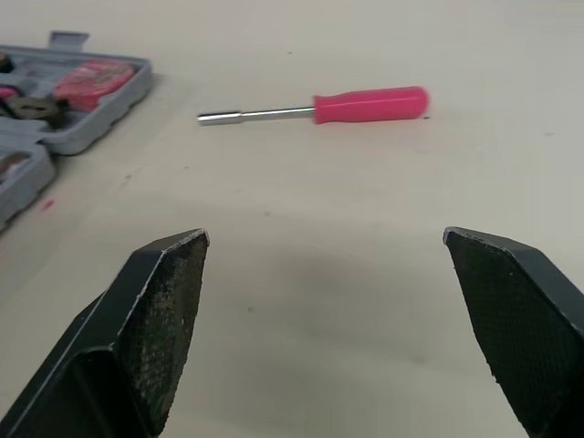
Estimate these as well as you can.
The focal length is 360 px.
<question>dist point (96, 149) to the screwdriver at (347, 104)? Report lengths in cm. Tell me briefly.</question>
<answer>18.3 cm</answer>
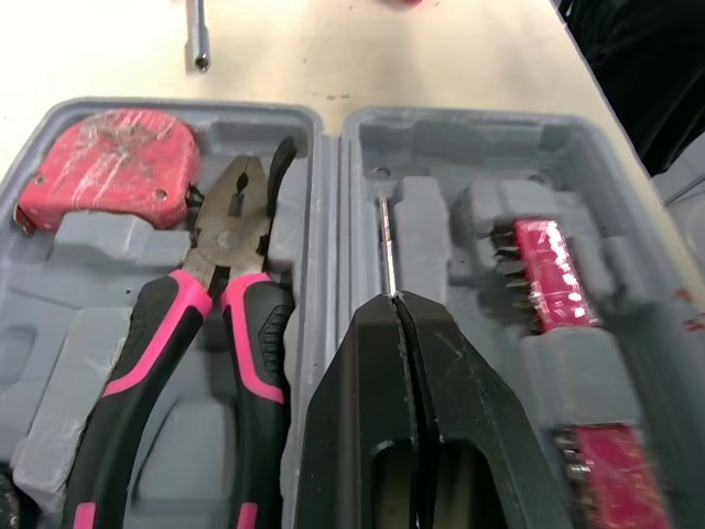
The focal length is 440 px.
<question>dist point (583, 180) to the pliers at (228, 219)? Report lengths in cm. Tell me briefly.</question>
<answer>14.8 cm</answer>
